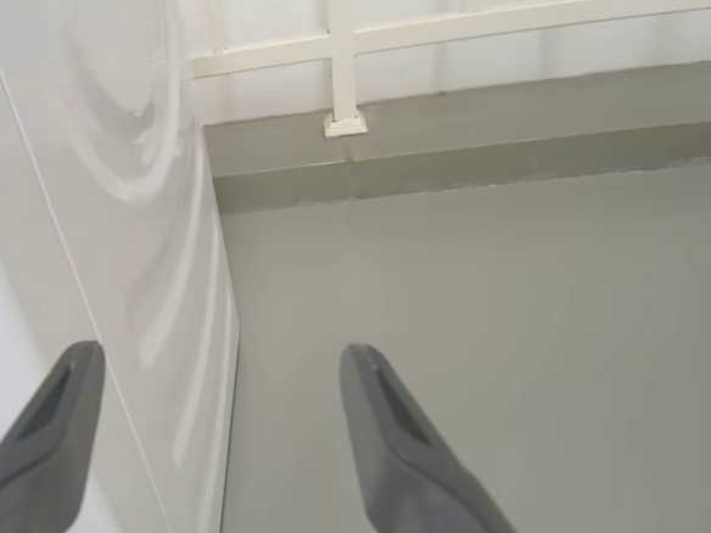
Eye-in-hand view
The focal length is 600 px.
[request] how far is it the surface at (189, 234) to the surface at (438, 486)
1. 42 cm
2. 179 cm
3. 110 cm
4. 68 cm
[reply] 1
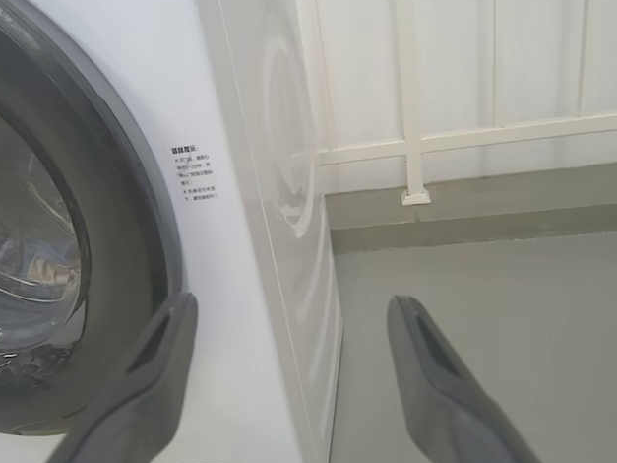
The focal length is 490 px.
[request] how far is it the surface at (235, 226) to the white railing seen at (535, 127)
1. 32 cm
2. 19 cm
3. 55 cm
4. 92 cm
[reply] 4
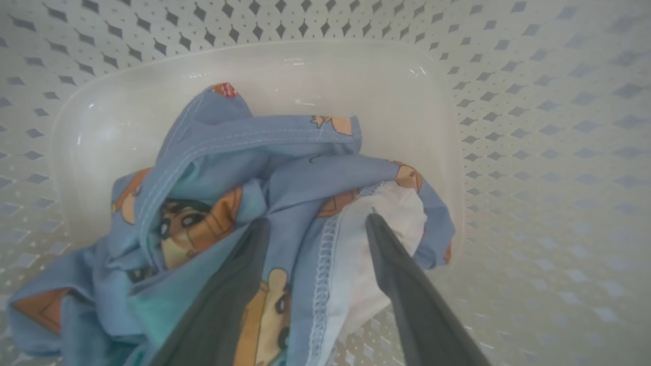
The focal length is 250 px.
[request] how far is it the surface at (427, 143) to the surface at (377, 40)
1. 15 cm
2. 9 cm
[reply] 2
